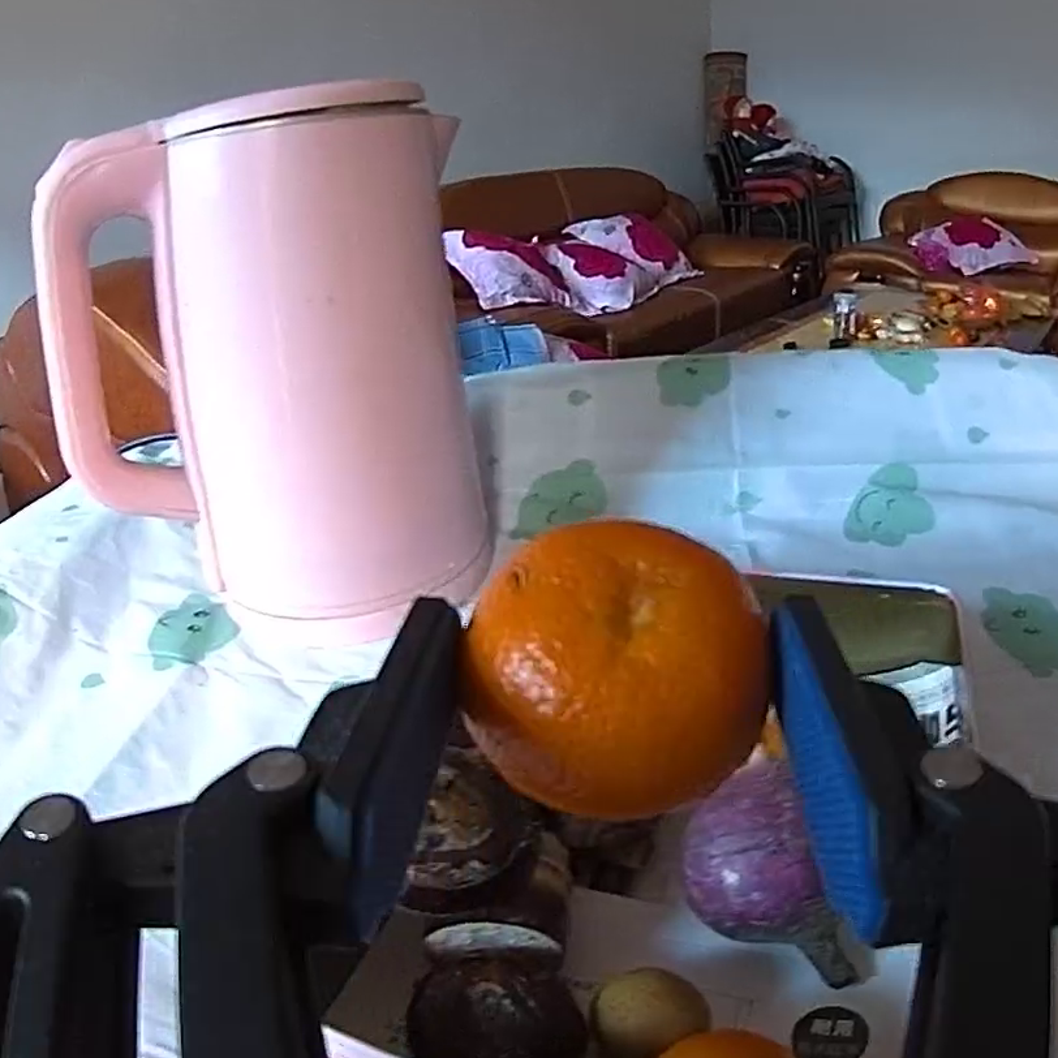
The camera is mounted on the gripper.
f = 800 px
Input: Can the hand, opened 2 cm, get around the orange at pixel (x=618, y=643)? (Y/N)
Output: N
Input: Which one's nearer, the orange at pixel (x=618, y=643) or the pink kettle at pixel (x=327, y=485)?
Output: the orange
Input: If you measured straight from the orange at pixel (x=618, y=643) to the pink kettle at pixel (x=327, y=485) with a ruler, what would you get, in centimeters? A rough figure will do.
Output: 24 cm
